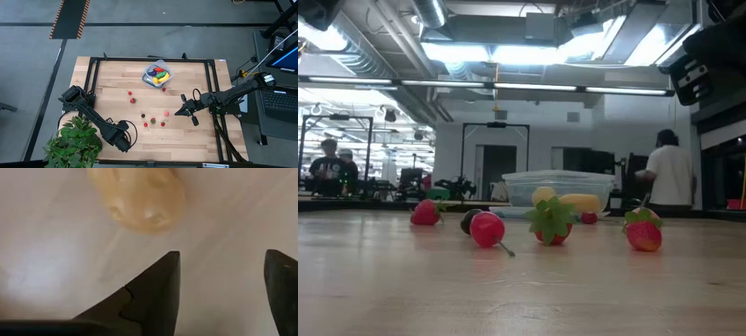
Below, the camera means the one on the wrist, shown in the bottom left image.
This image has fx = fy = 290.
The lateral correction needed for the tan potato @ (135, 184) is to the left.
The forward distance from the fingertips along the tool axis to the tan potato @ (135, 184) is 3.9 centimeters.
In the end effector's frame, the tan potato @ (135, 184)'s up/down displacement from the approach line is 2.1 centimeters up.
